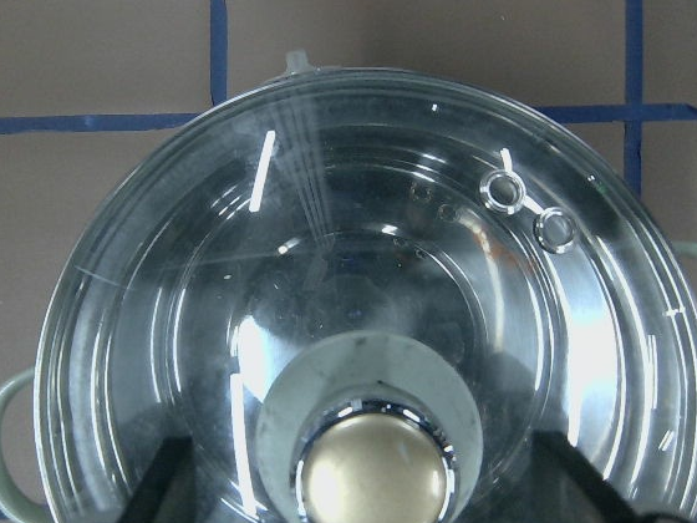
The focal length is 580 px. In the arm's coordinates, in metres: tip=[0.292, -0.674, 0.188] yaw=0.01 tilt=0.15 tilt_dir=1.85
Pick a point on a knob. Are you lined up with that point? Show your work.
Knob: pixel (374, 470)
Spot straight below the gripper: (358, 447)
Offset right in the image: about 0.004 m
Offset up in the image: about -0.002 m
Image right, in the arm's axes = (cos(yaw), sin(yaw)) = (cos(0.01), sin(0.01)) = (1.000, 0.010)
Image up, in the arm's axes = (-sin(yaw), cos(yaw)) = (-0.010, 1.000)
Move = offset right * image right + offset up * image up = 0.004 * (1.000, 0.010) + (-0.002) * (-0.010, 1.000) = (0.004, -0.002) m
New position = tip + move = (0.292, -0.674) + (0.004, -0.002) = (0.296, -0.676) m
Length of the move = sqrt(0.004^2 + (-0.002)^2) = 0.004 m
Lined up (within 0.02 m)? 0.004 < 0.02, so yes
